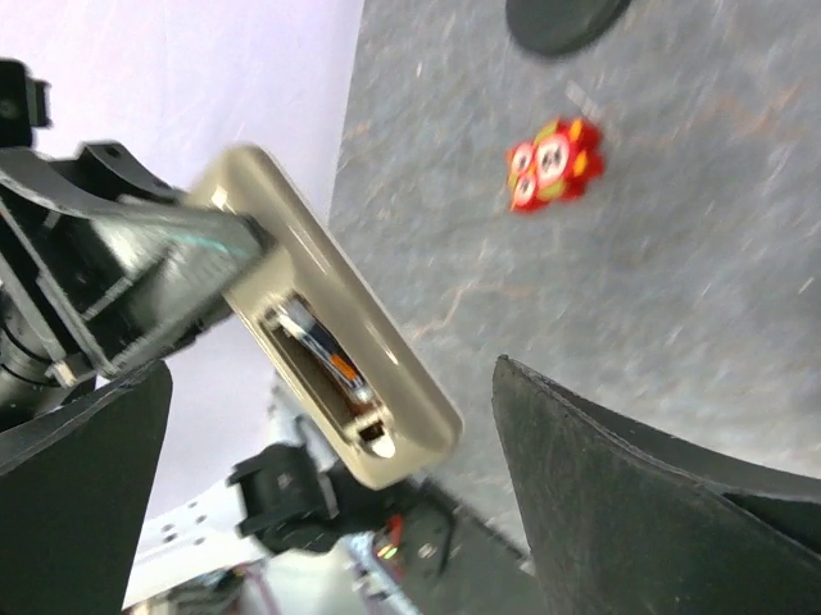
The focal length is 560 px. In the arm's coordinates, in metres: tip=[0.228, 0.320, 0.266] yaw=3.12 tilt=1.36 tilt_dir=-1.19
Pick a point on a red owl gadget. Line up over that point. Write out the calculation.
Red owl gadget: pixel (554, 163)
Where the gripper would land: (790, 400)
Offset right in the image ~ -0.100 m
Offset up in the image ~ 0.167 m
Image right, in the arm's axes = (cos(yaw), sin(yaw)) = (cos(3.12), sin(3.12)) = (-1.000, 0.022)
Image up, in the arm's axes = (-sin(yaw), cos(yaw)) = (-0.022, -1.000)
Move = offset right * image right + offset up * image up = -0.100 * (-1.000, 0.022) + 0.167 * (-0.022, -1.000) = (0.096, -0.169) m
New position = tip + move = (0.228, 0.320) + (0.096, -0.169) = (0.324, 0.151) m
Distance to move = sqrt(0.096**2 + (-0.169)**2) = 0.194 m
Lined up before the move (within 0.02 m)? 0.194 >= 0.02, so no
